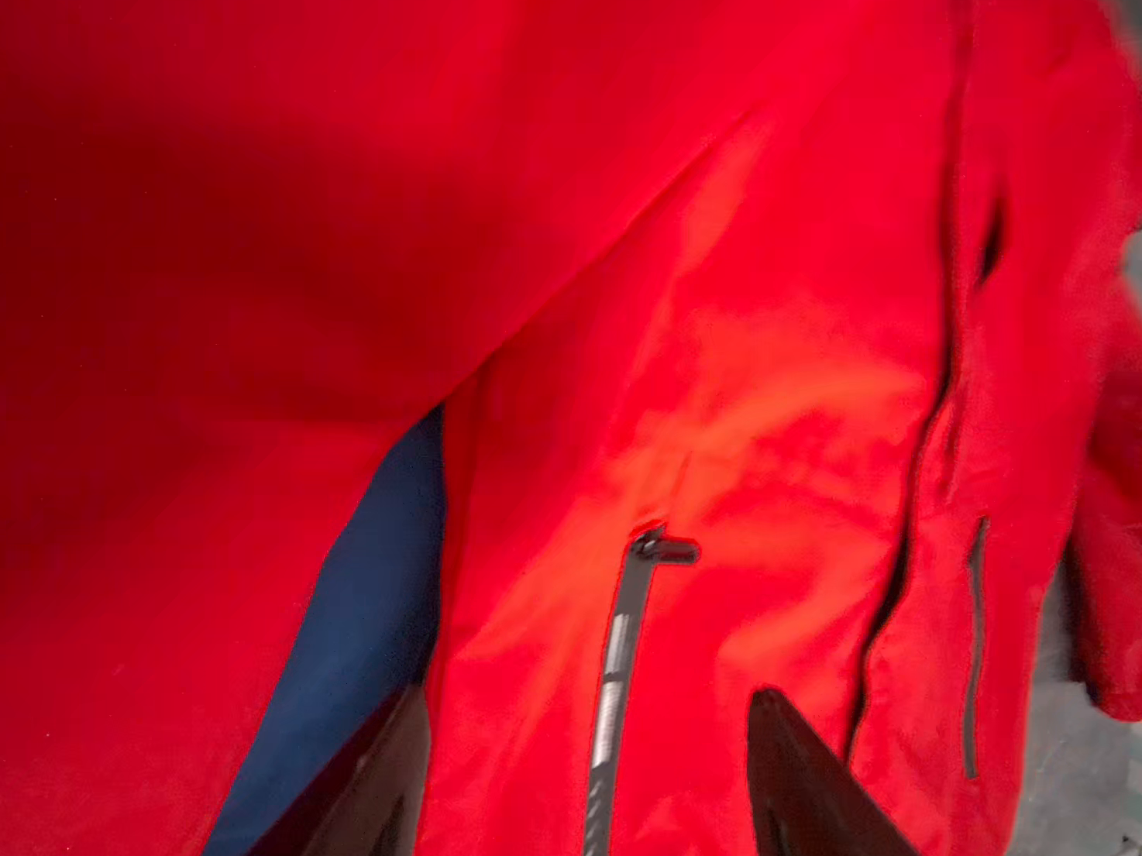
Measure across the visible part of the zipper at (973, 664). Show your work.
Real span ≈ 17.2 cm
Edges: (969, 778), (979, 521)
Span in the image = √((979 − 969)² + (778 − 521)²) = 257 px
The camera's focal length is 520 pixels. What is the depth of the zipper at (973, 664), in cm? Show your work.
Distance = focal length × real span ÷ span in the image = 520 × 17.2 ÷ 257 = 34.8 cm
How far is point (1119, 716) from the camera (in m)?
0.463
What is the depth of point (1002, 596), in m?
0.374
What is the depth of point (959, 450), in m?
0.276
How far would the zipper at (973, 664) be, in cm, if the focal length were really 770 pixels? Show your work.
Distance = focal length × real span ÷ span in the image = 770 × 17.2 ÷ 257 = 51.5 cm
